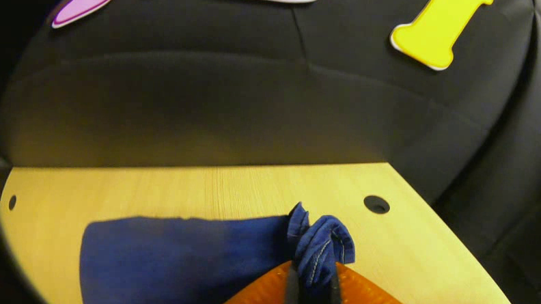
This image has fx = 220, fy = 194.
Operator: Range to the point at x=264, y=287 in cm?
Robot: It's about 8.5 centimetres away.
Operator: the depth at the point at x=204, y=14 in cm?
Robot: 17.4 centimetres, roughly.
Operator: Need depth of the point at x=171, y=289 from the camera. Give it in cm.
Robot: Maybe 13.8 centimetres.
Operator: Find the distance between the point at x=171, y=289 and the point at x=162, y=250. Give it in cm.
Robot: I'd say 4.8 centimetres.
Operator: So how far is the point at x=503, y=134 from the point at x=167, y=231 in cm?
Robot: ~84.1 centimetres
Operator: Determine whether the point at x=503, y=134 is positioned farther from the camera than the point at x=167, y=231. Answer yes or no.
Robot: yes
